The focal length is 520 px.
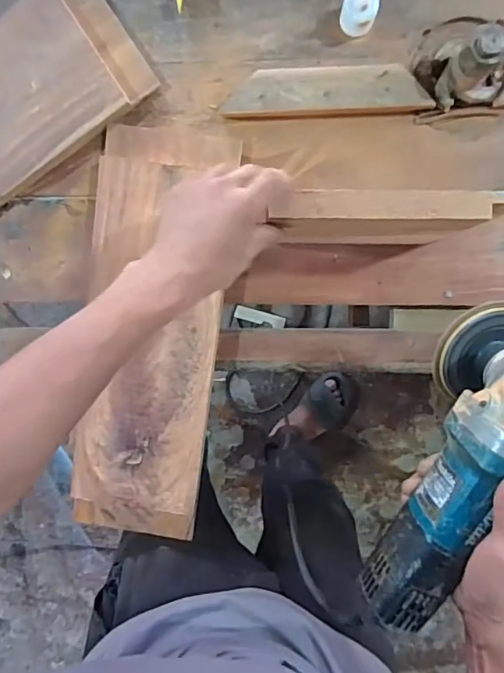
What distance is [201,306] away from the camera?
0.594 metres

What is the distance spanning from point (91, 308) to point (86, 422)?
29.4cm

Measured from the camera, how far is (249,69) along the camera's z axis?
0.581 metres

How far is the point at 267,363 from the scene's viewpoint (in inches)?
24.68

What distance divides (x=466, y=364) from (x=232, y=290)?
0.289 m

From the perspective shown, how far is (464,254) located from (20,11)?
1.855 feet

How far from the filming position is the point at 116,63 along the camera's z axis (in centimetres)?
57.6

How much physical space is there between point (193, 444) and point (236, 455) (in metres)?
0.785

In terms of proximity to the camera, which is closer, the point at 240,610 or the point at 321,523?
the point at 240,610

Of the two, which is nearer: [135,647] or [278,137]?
[135,647]

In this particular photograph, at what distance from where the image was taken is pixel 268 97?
564 millimetres

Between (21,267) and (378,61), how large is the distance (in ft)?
1.572

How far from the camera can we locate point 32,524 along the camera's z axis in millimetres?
1469

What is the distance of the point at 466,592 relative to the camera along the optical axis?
387 millimetres

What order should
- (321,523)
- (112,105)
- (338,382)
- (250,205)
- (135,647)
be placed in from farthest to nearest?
(338,382), (321,523), (112,105), (135,647), (250,205)

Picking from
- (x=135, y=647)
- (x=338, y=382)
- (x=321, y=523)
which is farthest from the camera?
(x=338, y=382)

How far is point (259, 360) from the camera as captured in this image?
2.053 feet

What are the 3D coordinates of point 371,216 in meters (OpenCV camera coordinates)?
(0.102, -0.102, 0.440)

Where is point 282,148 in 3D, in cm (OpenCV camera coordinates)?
(3.4, -21.5, 59.1)

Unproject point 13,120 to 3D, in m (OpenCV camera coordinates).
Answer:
(-0.269, -0.243, 0.582)

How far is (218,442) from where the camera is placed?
54.01 inches

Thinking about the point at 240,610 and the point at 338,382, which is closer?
the point at 240,610

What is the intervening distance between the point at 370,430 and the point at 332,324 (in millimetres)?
294
